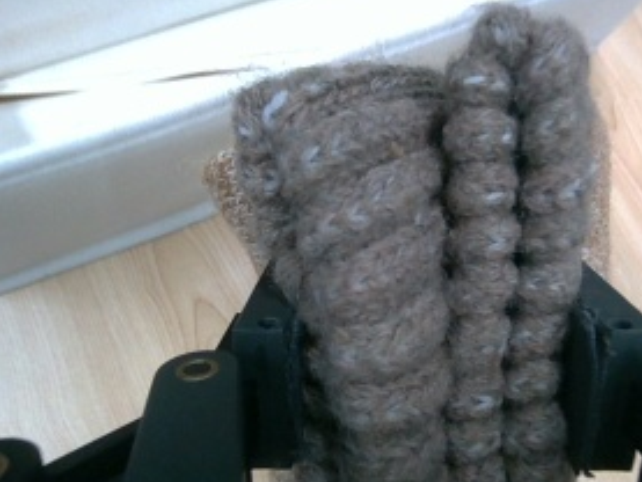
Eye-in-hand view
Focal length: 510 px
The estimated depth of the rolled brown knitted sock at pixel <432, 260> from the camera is 7.7 centimeters.
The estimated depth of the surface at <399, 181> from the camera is 7.5 centimeters.
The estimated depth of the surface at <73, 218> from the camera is 22.2 centimeters.
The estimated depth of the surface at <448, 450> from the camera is 8.0 centimeters.
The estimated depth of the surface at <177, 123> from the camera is 18.7 centimeters.
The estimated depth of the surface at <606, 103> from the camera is 31.4 centimeters.
